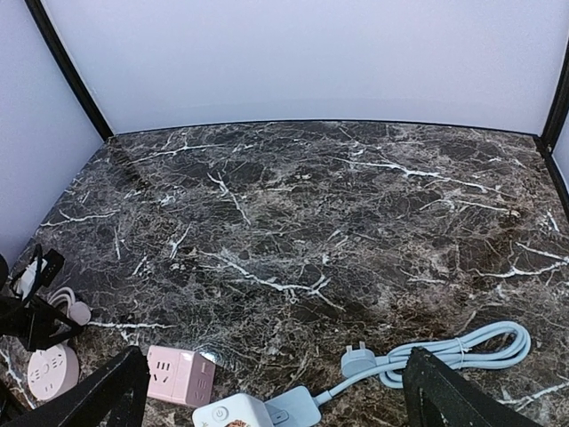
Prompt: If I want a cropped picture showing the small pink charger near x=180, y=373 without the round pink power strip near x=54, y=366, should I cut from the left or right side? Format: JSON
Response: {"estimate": "left"}

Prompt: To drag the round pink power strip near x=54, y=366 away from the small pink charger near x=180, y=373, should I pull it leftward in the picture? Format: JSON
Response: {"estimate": "yes"}

